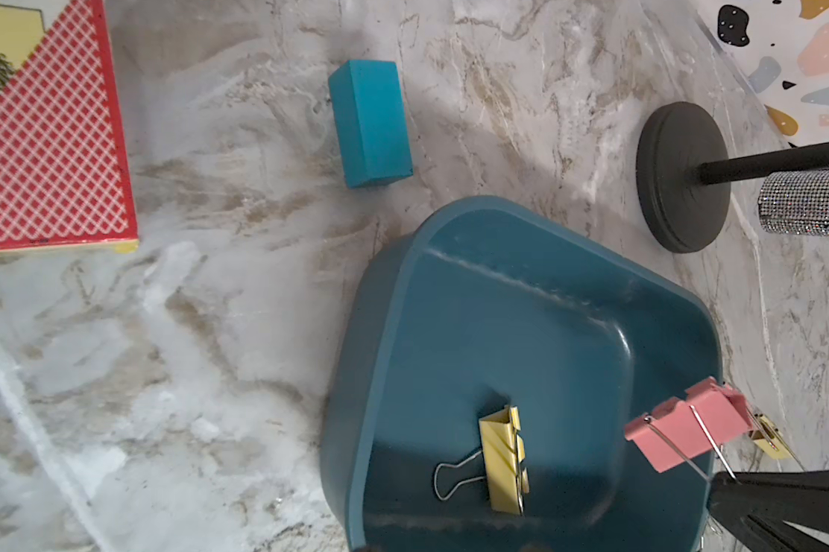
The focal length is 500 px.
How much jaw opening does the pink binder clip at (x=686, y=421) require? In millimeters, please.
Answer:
Around 27 millimetres across.
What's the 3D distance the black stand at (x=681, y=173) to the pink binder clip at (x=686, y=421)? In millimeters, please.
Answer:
It comes to 235 millimetres.
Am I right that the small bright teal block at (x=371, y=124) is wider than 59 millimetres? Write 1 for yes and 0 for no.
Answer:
0
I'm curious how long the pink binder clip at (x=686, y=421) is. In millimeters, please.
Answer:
around 47 millimetres
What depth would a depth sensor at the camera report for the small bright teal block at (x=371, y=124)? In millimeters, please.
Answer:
I'd say 227 millimetres.
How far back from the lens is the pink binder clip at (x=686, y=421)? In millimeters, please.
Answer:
I'd say 208 millimetres.
